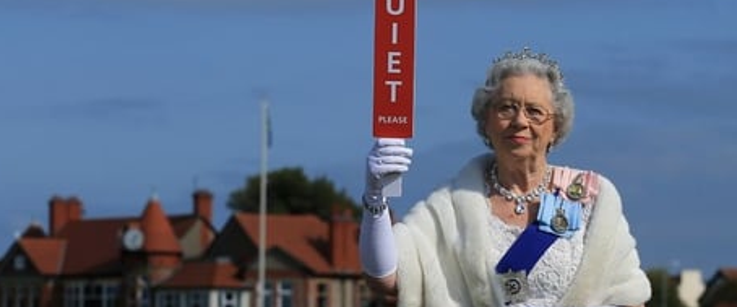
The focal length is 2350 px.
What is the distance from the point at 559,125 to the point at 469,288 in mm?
625

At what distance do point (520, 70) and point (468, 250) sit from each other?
63cm

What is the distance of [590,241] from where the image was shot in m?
7.80

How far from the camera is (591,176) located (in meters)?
7.99

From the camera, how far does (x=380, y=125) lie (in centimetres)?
743

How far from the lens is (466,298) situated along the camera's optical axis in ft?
25.6

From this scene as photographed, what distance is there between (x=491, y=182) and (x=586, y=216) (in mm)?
340

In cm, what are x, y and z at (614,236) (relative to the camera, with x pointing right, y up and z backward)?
(82, -28, -786)

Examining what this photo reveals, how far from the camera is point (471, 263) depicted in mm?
7732

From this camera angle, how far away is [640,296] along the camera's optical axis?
7.92 metres

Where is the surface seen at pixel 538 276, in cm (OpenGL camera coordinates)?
(56, -41, -776)

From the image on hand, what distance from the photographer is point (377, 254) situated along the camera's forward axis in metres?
7.63

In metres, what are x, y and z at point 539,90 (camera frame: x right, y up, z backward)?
(0.57, 0.21, -7.82)

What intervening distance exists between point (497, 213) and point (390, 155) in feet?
1.85

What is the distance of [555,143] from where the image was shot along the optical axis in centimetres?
790

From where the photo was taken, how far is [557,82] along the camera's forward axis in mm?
7872

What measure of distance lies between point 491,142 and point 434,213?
31 cm

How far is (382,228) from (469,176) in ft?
1.58
